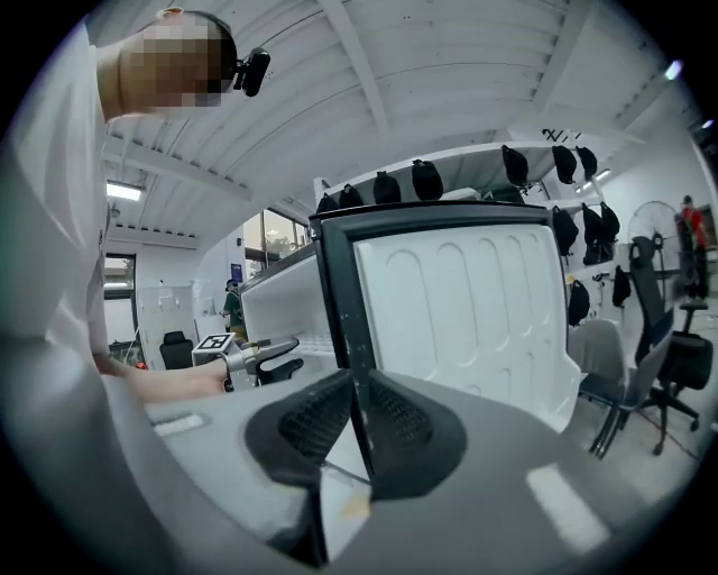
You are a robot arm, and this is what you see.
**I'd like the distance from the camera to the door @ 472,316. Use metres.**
0.176 m from the camera.

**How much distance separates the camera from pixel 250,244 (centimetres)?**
I'd estimate 397.6 cm.

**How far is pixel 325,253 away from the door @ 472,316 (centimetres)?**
Best guess: 18.0 cm.

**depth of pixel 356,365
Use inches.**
Somewhere near 5.8 in.

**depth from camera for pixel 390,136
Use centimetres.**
About 147.1 cm.

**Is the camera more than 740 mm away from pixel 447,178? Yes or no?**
yes

